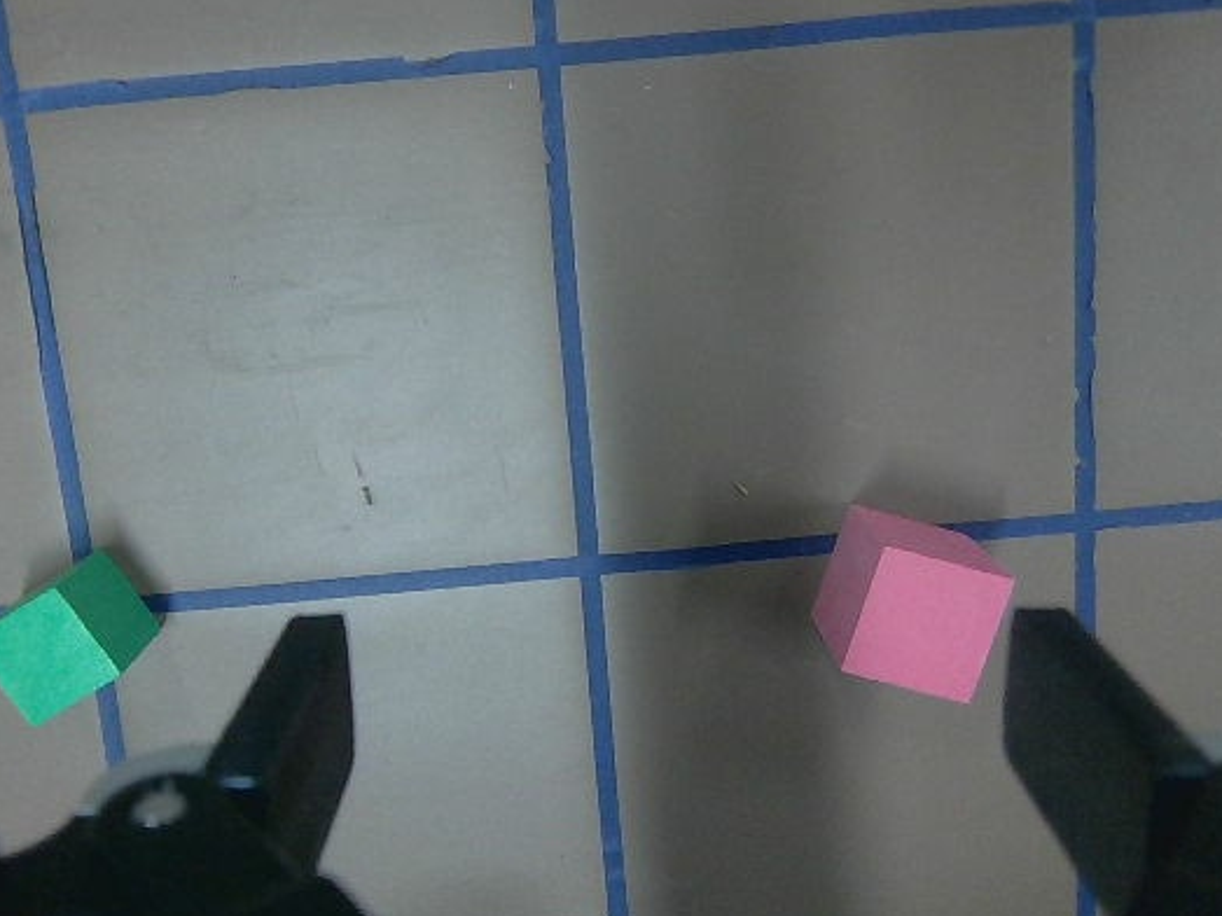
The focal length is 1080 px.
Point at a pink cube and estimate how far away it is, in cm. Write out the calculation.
Position in the image: (910, 608)
Edge pixels: (824, 576), (995, 633)
Size in the image = sqrt((995 - 824)^2 + (633 - 576)^2) = 180 px
Real size: about 7.9 cm
Distance from the camera = focal length * real size / size in the image = 1080 * 7.9 / 180 = 47.4 cm
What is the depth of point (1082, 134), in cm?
49.0
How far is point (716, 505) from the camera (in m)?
0.517
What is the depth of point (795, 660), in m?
0.529
